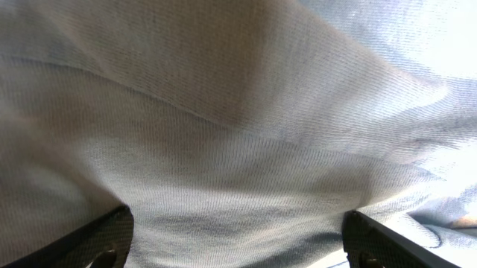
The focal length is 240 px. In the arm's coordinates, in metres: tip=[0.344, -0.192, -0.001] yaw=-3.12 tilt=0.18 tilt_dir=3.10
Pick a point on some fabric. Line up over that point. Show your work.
Fabric: at (239, 122)
Spot straight below the gripper: (237, 220)
Error right in the picture ≈ 0.000 m
Error up in the picture ≈ 0.042 m
Picture right, in the arm's axes = (cos(yaw), sin(yaw)) = (cos(-3.12), sin(-3.12)) = (-1.000, -0.022)
Picture up, in the arm's axes = (-sin(yaw), cos(yaw)) = (0.022, -1.000)
Move = error right · picture right + error up · picture up = 0.000 · (-1.000, -0.022) + 0.042 · (0.022, -1.000) = (0.001, -0.042) m
New position = tip + move = (0.344, -0.192) + (0.001, -0.042) = (0.345, -0.234) m
Distance to move = √(0.001² + (-0.042)²) = 0.042 m
Lined up to begin with (within 0.02 m)? 0.042 ≥ 0.02, so no
